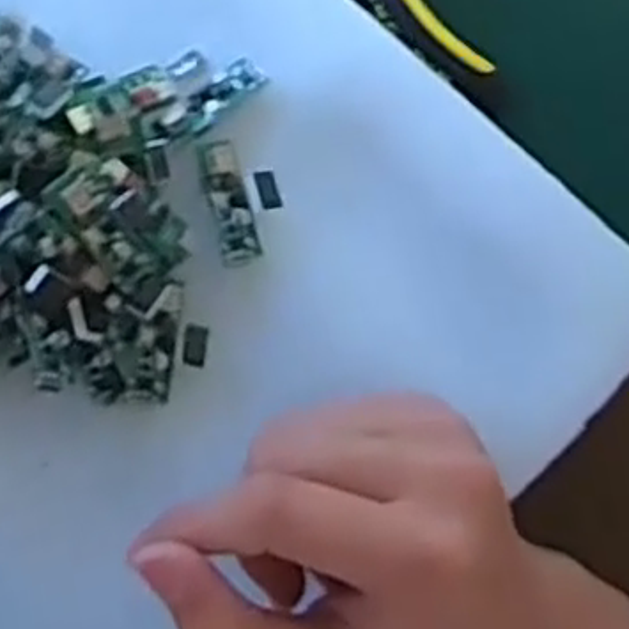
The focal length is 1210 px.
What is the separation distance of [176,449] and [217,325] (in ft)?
0.129

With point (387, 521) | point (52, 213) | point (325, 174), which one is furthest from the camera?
point (325, 174)

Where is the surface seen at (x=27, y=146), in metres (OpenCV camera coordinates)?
(-0.085, -0.050, 0.351)

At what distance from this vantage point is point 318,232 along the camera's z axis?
0.377 metres

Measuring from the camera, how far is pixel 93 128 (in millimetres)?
354

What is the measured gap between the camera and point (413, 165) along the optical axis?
0.383 metres

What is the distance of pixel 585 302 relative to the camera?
1.282 ft

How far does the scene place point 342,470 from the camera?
31.3cm

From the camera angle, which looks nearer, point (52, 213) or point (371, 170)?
point (52, 213)

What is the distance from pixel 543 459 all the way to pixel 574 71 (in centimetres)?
13.8

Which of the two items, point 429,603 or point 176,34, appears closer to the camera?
point 429,603

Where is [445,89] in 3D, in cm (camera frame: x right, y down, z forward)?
(4.3, -7.3, 39.0)

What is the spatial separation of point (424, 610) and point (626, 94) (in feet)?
0.683

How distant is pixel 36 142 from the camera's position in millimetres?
352

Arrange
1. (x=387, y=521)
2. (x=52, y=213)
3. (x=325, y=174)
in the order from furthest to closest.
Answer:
1. (x=325, y=174)
2. (x=52, y=213)
3. (x=387, y=521)

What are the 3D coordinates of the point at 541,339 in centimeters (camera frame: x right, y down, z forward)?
(7.1, 0.7, 38.7)

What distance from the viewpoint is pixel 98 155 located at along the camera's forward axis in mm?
355

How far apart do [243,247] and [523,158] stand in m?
0.096

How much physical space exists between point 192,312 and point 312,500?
0.299 ft

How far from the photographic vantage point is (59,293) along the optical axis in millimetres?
350

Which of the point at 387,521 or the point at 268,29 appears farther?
the point at 268,29

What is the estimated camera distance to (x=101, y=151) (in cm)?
35.5

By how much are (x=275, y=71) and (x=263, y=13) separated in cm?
2.1
